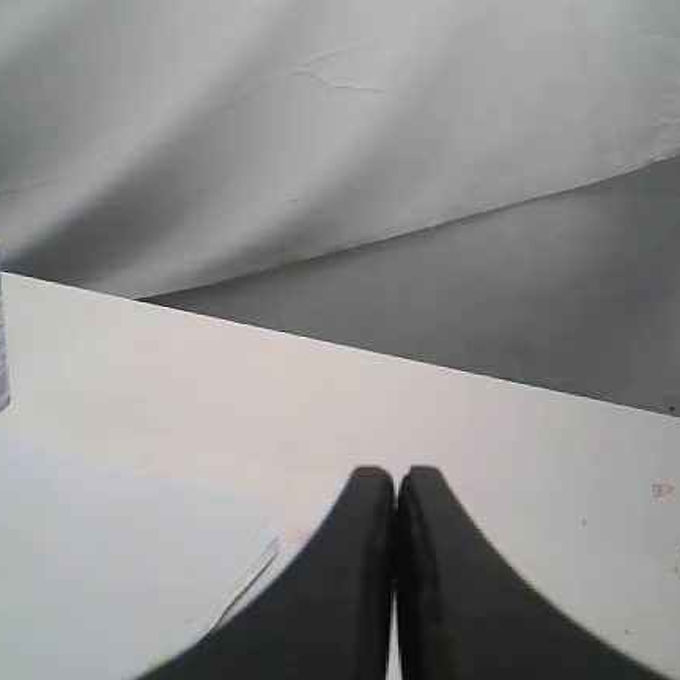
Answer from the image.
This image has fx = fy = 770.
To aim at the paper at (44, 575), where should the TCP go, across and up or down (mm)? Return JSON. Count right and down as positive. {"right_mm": -187, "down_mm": 197}
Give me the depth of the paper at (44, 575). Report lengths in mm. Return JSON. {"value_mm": 435}
